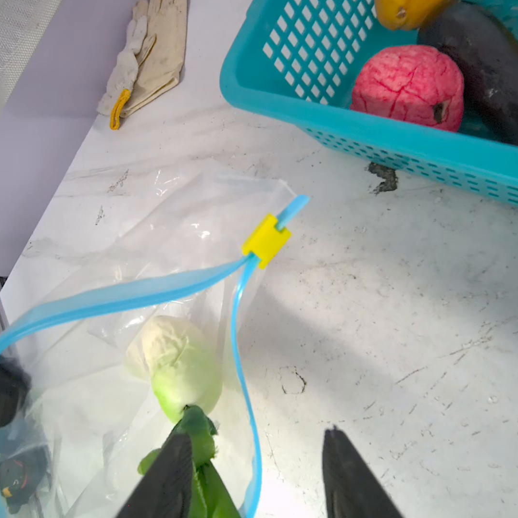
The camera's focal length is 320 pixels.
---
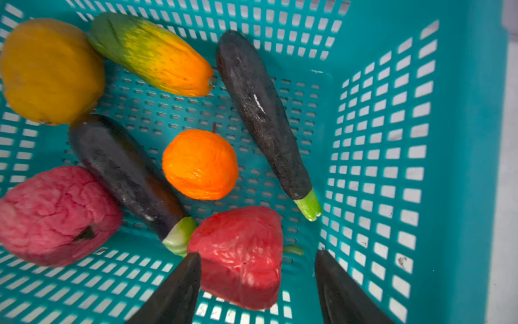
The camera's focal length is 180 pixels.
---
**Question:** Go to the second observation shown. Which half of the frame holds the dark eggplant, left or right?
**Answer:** left

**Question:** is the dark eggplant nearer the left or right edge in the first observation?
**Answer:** right

